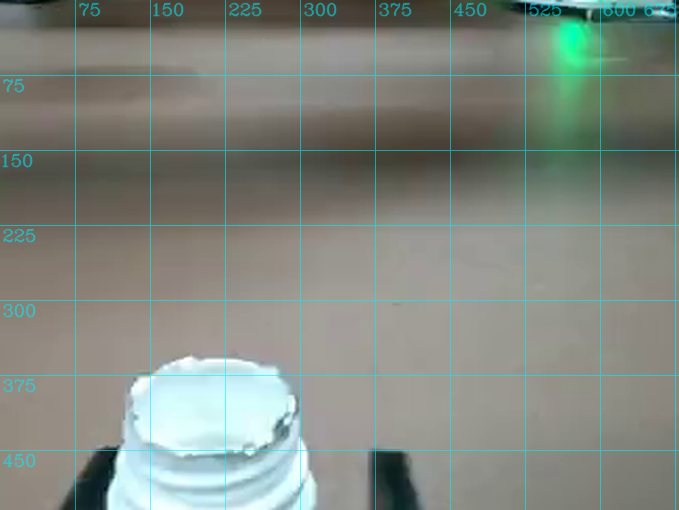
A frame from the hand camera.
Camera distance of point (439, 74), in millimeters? 665 mm
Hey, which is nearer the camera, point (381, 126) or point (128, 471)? point (128, 471)
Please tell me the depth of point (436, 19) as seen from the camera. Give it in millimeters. 978 mm
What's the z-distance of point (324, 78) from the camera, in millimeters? 635 mm
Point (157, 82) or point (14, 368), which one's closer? point (14, 368)
